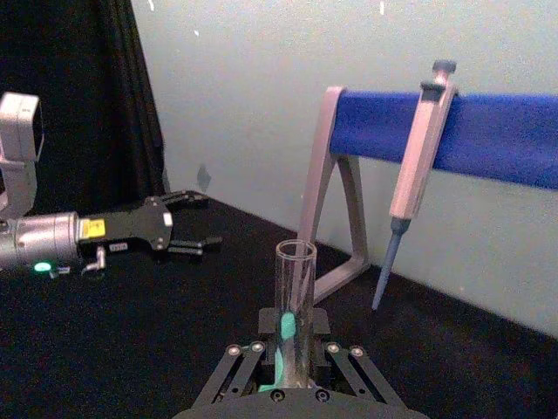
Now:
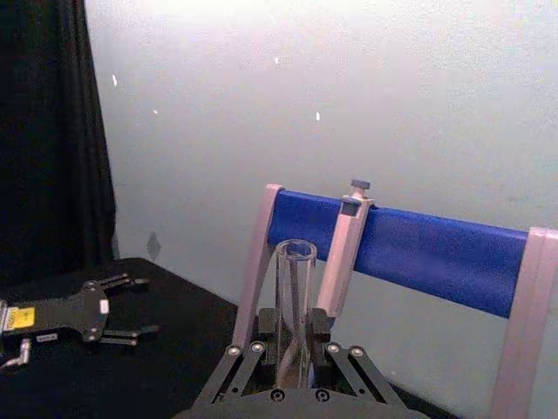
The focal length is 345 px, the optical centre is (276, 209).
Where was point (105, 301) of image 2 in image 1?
[168, 214]
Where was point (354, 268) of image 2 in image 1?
[433, 167]
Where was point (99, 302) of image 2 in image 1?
[163, 215]
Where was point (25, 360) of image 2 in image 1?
[102, 266]
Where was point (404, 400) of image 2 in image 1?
[473, 314]
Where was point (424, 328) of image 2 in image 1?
[500, 240]
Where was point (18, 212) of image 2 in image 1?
[74, 149]
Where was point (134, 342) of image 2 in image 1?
[200, 252]
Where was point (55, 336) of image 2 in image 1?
[125, 245]
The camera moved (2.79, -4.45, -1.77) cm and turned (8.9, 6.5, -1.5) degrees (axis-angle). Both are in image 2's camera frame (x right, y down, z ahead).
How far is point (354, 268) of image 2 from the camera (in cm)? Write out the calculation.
In image 1: (433, 167)
Lens distortion: small
Without the rotation = (433, 167) rotated by (-8.9, -6.5, 1.5) degrees = (387, 225)
Parallax in y = 225 - 268 = -43 px
Pixels from centre = 225 - 209 = 16 px
Depth = (focal length * move down - pixels from centre * move ahead) / parallax = (345 * (-4.45) - 16 * (-1.77)) / (-43) = (-1535.25 - (-28.32)) / (-43) = -1506.93 / (-43) = 35.0 cm
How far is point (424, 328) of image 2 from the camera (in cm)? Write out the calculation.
In image 1: (500, 240)
Lens distortion: small
Without the rotation = (500, 240) rotated by (-8.9, -6.5, 1.5) degrees = (451, 297)
Parallax in y = 297 - 328 = -31 px
Pixels from centre = 297 - 209 = 88 px
Depth = (focal length * move down - pixels from centre * move ahead) / parallax = (345 * (-4.45) - 88 * (-1.77)) / (-31) = (-1535.25 - (-155.76)) / (-31) = -1379.49 / (-31) = 44.5 cm
